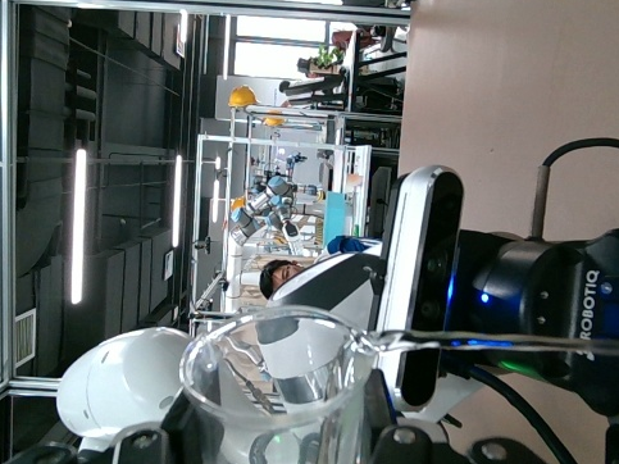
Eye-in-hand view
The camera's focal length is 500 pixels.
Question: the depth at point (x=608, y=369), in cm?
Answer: It's roughly 20.2 centimeters from the lens.

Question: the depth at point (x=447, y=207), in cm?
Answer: It's roughly 23.4 centimeters from the lens.

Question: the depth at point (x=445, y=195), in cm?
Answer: It's roughly 23.2 centimeters from the lens.

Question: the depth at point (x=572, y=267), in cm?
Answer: It's roughly 22.6 centimeters from the lens.

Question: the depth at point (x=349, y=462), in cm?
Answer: It's roughly 13.8 centimeters from the lens.

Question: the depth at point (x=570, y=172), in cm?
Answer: It's roughly 47.2 centimeters from the lens.

